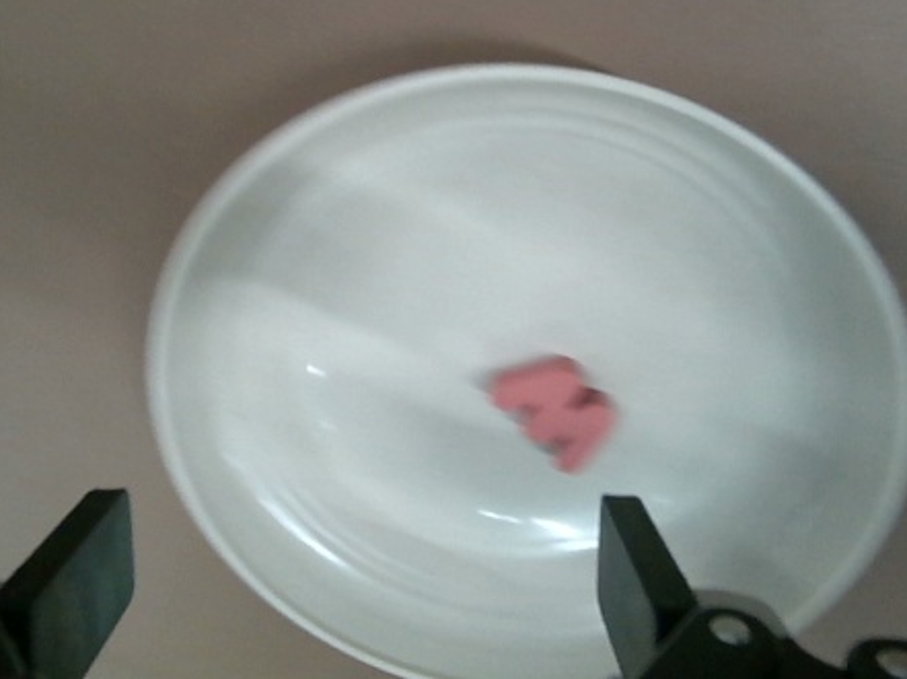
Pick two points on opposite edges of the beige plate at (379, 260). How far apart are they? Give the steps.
True size ~ 19.6 cm
Edge pixels: (178, 491), (879, 261)
Size in the image = sqrt((879 - 178)**2 + (491 - 261)**2) = 738 px
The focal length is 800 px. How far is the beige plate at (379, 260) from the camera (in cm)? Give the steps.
Depth = focal length * true size / size in the image = 800 * 19.6 / 738 = 21.2 cm
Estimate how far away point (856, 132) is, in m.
0.193
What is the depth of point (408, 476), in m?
0.245
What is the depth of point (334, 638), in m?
0.248
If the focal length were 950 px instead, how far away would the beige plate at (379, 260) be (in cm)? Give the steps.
Depth = focal length * true size / size in the image = 950 * 19.6 / 738 = 25.2 cm
